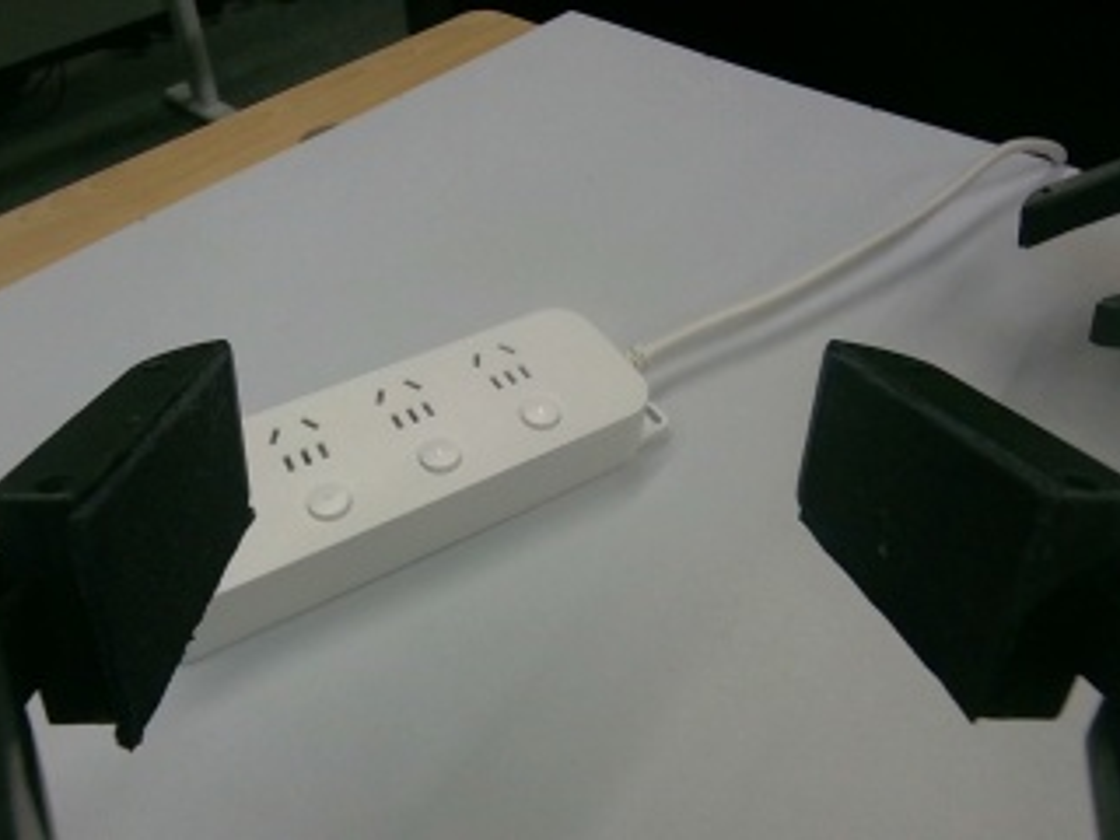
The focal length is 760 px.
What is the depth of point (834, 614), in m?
0.262
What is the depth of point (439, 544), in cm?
27.6
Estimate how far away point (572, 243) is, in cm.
41.4
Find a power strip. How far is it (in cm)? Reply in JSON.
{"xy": [425, 449], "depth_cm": 27.1}
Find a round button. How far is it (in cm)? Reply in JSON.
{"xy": [330, 498], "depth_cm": 25.7}
